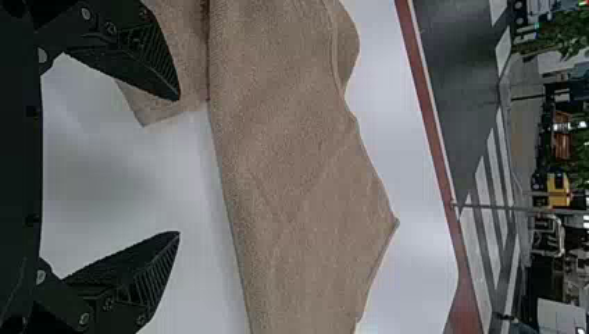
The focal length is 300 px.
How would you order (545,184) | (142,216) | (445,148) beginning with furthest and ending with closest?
(545,184) > (445,148) > (142,216)

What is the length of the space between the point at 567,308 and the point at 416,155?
8.461 metres

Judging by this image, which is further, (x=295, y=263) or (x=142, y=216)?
(x=295, y=263)

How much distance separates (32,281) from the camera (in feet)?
0.313

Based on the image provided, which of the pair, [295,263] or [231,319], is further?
[295,263]

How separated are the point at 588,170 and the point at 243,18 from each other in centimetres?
1064.5

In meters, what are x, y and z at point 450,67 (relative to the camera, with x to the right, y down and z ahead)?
(1.820, -1.145, 3.483)

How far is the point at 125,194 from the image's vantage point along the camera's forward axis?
7.79 inches

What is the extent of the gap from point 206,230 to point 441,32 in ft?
12.419

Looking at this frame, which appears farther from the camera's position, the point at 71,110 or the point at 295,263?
the point at 295,263

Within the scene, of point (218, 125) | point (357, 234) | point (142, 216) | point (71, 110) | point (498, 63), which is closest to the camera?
point (71, 110)

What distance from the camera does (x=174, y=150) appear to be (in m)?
0.223

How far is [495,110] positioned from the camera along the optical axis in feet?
17.461

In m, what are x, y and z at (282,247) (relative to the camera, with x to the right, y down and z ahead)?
(-0.011, 0.077, 0.285)

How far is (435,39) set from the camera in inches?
122.70

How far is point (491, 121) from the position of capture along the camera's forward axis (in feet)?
16.490

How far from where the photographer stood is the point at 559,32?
22.340 feet

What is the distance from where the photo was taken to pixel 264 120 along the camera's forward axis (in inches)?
10.79

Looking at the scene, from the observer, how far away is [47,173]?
16.9 centimetres

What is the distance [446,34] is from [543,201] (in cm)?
625.5

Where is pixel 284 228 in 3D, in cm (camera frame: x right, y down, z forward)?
(-1.0, 6.0, 28.7)

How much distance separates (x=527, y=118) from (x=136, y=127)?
9.500 metres

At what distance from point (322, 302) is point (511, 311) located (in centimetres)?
724.0
